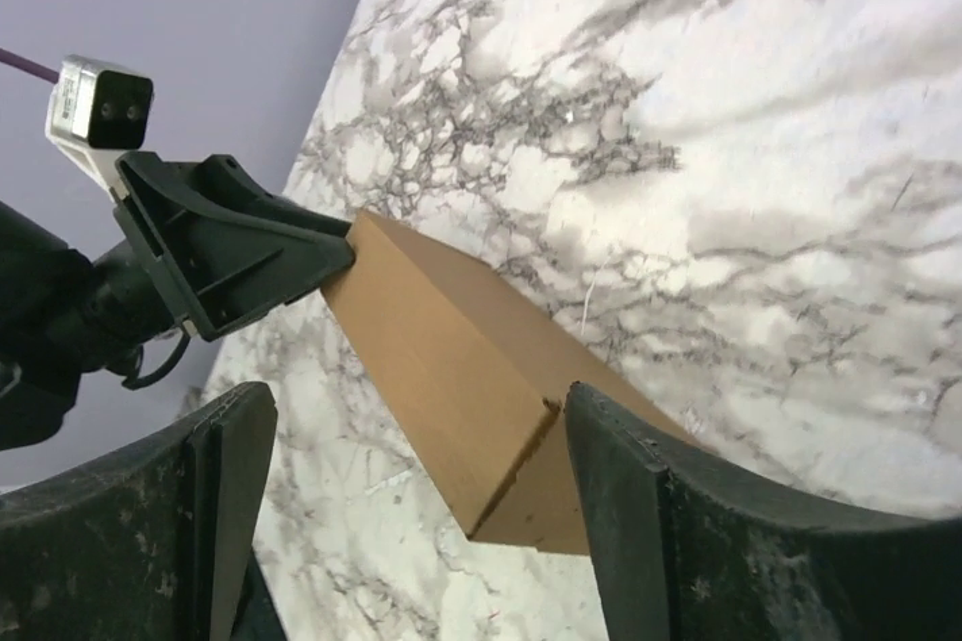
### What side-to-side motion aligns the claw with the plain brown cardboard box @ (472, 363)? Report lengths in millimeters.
right 17 millimeters

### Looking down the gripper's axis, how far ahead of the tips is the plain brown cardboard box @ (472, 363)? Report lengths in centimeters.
3.4 centimeters

